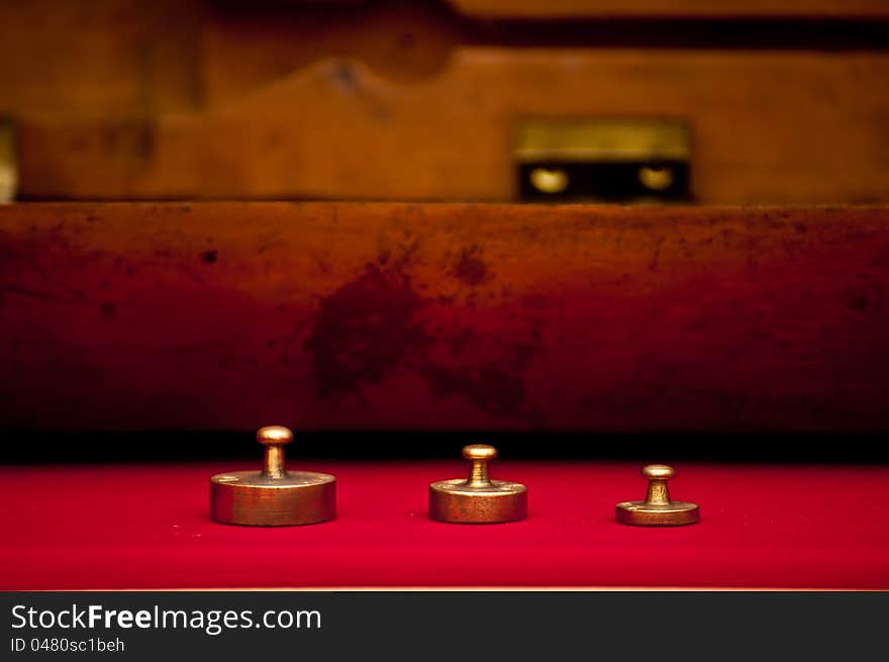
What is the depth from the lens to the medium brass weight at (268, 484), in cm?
48.9
